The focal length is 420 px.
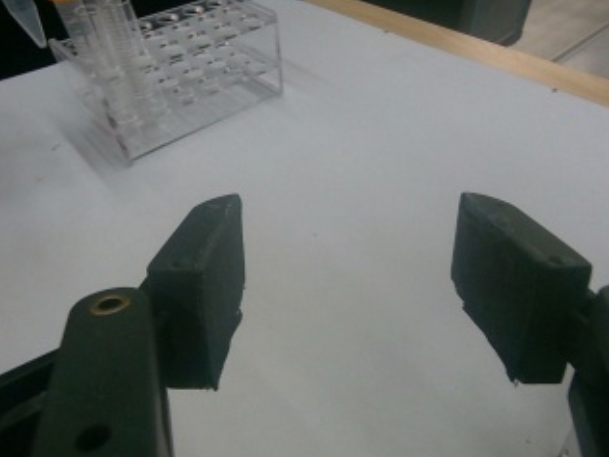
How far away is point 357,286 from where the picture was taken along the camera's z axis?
24.1cm

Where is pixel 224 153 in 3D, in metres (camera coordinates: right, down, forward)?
(-0.062, -0.059, 0.332)

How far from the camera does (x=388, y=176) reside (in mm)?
306

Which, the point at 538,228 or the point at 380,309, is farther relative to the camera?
the point at 380,309

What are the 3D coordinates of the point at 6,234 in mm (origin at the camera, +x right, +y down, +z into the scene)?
(-196, 4, 282)

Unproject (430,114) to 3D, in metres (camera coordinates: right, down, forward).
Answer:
(0.110, -0.099, 0.361)

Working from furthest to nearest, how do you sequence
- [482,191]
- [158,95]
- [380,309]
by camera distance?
[158,95], [482,191], [380,309]

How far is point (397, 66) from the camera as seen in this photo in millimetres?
423

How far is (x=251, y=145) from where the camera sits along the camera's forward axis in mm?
338

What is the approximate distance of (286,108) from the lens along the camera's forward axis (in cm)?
37.4

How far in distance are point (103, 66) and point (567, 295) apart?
0.31 meters

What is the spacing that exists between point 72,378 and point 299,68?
1.354ft

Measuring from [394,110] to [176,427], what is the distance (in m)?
0.29

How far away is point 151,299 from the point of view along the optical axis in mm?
75

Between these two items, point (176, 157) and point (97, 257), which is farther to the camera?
point (176, 157)

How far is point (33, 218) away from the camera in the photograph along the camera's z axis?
291 millimetres

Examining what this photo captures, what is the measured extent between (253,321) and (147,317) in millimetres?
163

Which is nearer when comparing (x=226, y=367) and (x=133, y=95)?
(x=226, y=367)

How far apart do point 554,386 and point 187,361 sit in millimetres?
190

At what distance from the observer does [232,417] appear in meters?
0.19

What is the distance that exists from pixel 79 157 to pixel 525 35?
7.636ft

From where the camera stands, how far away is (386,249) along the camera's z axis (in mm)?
259

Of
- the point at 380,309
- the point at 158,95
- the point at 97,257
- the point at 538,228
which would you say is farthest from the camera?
the point at 158,95
